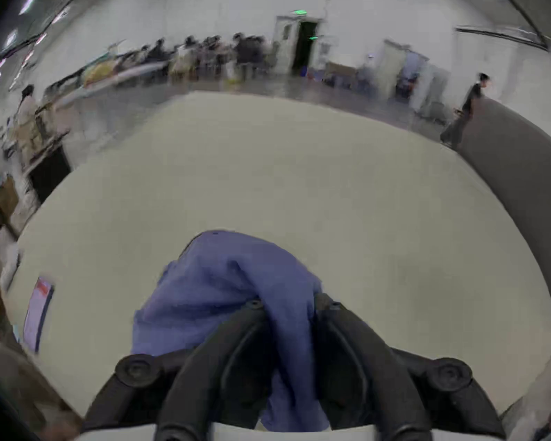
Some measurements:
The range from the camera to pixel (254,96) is 41.2 inches.
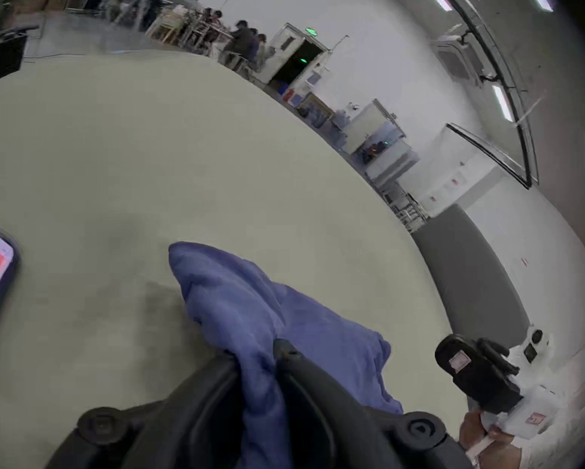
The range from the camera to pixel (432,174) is 289.7 inches.
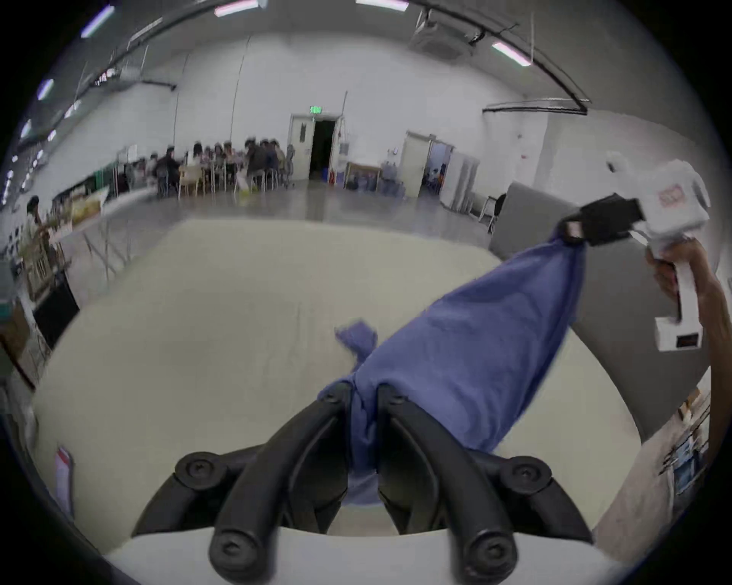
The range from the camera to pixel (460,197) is 231.8 inches.
